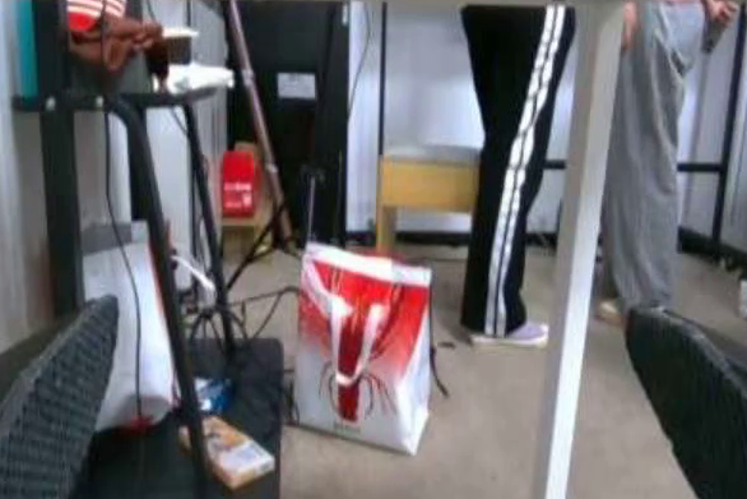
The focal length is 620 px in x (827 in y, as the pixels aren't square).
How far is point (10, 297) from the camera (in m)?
0.981
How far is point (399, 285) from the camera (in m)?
1.293
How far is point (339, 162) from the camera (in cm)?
282.8
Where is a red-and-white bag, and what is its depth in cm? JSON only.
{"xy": [363, 345], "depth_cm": 131.2}
